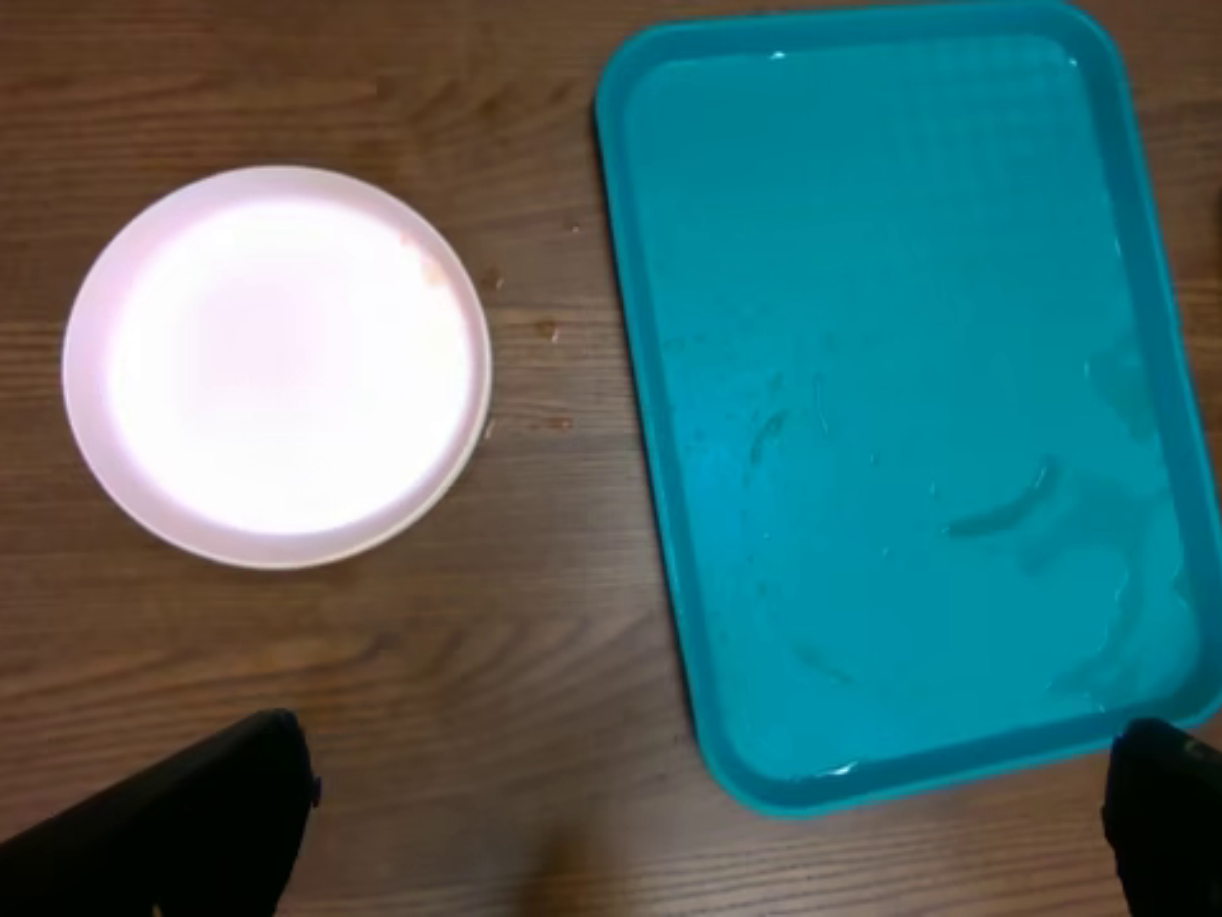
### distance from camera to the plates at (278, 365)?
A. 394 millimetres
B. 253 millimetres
A.

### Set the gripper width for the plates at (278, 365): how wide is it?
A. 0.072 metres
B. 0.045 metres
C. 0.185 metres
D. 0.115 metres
C.

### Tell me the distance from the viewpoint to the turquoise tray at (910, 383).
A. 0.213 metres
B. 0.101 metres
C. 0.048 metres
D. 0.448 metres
D.

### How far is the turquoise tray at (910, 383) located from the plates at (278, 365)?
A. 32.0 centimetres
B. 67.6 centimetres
A.

